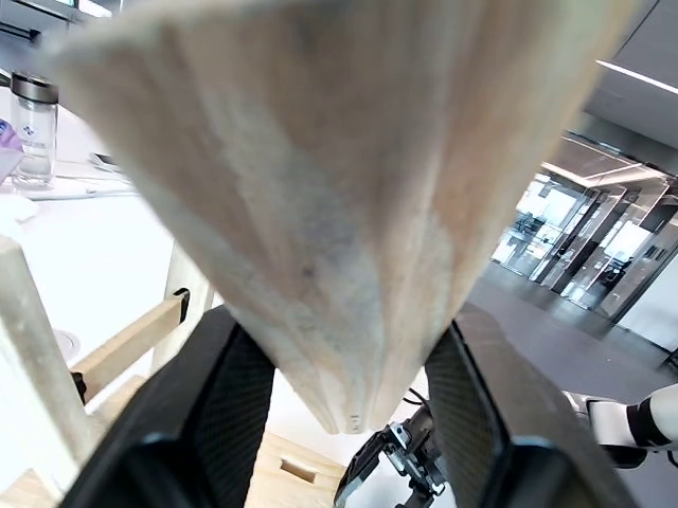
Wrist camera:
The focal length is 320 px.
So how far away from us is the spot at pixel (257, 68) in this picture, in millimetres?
34mm

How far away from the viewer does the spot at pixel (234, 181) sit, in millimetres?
43mm

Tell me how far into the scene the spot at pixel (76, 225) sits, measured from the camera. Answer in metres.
0.541m

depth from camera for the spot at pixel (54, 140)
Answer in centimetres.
59.0cm

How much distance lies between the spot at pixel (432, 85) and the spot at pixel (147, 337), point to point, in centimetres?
25.2cm

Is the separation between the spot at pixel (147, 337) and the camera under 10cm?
No

